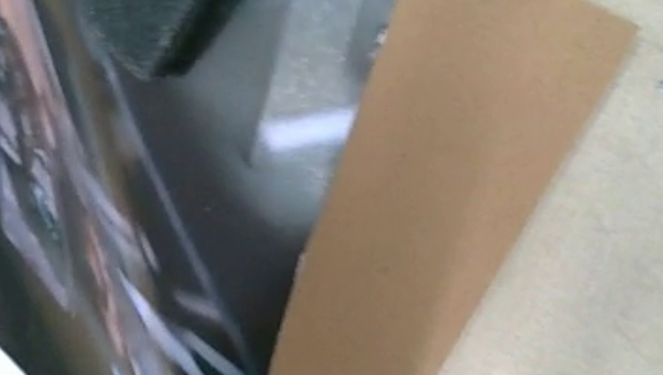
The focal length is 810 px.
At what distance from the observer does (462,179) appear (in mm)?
324

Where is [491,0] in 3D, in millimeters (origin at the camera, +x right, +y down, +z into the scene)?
(59, -70, 324)

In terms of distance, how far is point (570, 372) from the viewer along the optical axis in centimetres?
31.7

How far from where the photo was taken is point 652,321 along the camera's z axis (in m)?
0.313

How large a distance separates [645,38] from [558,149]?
0.050 metres

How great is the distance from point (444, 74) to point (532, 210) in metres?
0.063

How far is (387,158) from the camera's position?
33.0cm

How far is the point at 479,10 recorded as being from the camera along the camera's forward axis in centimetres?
32.5

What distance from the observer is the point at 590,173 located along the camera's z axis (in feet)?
1.044

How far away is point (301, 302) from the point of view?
334 millimetres

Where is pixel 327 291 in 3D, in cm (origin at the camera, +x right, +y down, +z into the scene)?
(-0.2, 4.3, 33.3)

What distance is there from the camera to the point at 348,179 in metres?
0.332

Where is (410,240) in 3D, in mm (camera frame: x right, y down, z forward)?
(31, 22, 327)

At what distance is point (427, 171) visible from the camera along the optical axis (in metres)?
0.327

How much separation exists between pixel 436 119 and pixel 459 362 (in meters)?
0.097
